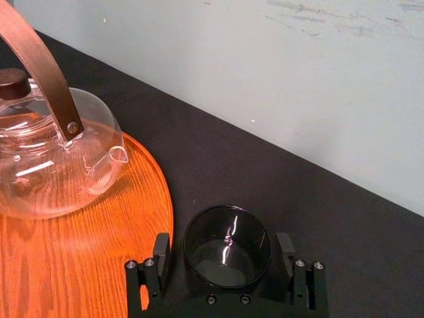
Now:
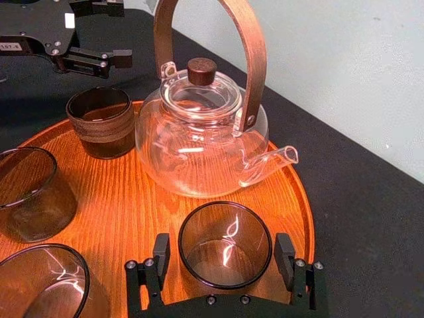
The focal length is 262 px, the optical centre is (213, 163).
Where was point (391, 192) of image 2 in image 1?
[257, 164]
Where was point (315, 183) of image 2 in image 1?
[185, 171]
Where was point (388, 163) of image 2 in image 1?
[255, 137]
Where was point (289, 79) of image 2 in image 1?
[159, 70]
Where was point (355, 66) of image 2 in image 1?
[205, 50]
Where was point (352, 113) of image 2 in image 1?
[217, 95]
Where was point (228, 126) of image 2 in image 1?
[54, 137]
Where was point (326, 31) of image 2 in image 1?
[173, 18]
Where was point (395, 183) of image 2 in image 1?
[260, 154]
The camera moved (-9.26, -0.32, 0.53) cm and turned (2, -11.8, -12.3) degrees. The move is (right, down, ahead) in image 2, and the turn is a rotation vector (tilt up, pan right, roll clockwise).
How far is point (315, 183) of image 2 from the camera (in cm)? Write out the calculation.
Match in image 1: (185, 171)
Lens distortion: small
With the camera's turn undone = (185, 171) rotated by (-2, 11.8, 12.3) degrees = (237, 180)
Parallax in x = 237 - 315 = -78 px
Pixels from centre = 237 - 213 = 24 px
Depth = (focal length * move right - pixels from centre * move ahead) / parallax = (262 * (-9.26) - 24 * 0.53) / (-78) = (-2426.12 - 12.72) / (-78) = -2438.84 / (-78) = 31.3 cm
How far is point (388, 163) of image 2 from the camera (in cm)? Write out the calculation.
Match in image 1: (255, 137)
Lens distortion: small
With the camera's turn undone = (255, 137) rotated by (-2, 11.8, 12.3) degrees = (316, 161)
Parallax in x = 316 - 388 = -72 px
Pixels from centre = 316 - 213 = 103 px
Depth = (focal length * move right - pixels from centre * move ahead) / parallax = (262 * (-9.26) - 103 * 0.53) / (-72) = (-2426.12 - 54.59) / (-72) = -2480.71 / (-72) = 34.5 cm
